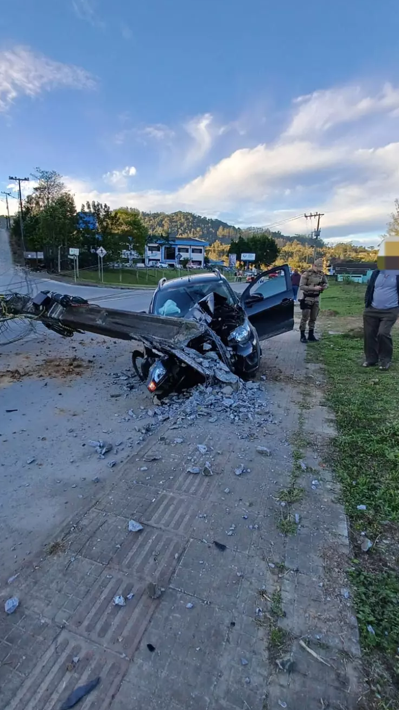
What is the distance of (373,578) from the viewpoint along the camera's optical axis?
90.4 inches

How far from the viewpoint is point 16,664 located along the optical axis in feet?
5.86

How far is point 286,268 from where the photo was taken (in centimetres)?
718

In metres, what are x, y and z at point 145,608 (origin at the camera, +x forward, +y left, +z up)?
(2.08, 0.34, -1.56)

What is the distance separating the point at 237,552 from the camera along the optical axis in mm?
2483

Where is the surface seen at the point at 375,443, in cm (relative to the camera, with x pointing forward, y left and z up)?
(392, -197, -99)

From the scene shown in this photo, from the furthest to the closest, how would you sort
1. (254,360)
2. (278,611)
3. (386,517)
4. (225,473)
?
(254,360)
(225,473)
(386,517)
(278,611)

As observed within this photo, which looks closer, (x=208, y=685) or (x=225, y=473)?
(x=208, y=685)

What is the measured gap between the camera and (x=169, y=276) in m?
42.0

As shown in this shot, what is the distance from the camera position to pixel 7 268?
12895 mm

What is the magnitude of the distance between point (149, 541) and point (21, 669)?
1011 mm

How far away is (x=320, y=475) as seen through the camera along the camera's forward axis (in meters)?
3.40

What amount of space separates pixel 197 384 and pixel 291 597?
10.7 ft

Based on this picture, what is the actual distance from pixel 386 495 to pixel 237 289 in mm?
25508

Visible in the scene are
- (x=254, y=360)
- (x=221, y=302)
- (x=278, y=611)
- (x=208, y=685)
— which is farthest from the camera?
(x=221, y=302)

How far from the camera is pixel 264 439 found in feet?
13.3

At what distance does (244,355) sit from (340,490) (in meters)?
2.70

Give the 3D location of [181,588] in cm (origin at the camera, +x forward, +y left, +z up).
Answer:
(221, 13, -152)

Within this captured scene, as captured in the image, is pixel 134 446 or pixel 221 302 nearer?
pixel 134 446

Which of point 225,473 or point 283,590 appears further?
point 225,473

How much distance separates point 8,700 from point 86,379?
4.85 metres

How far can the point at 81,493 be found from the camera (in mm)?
3101

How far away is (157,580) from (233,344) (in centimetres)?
384
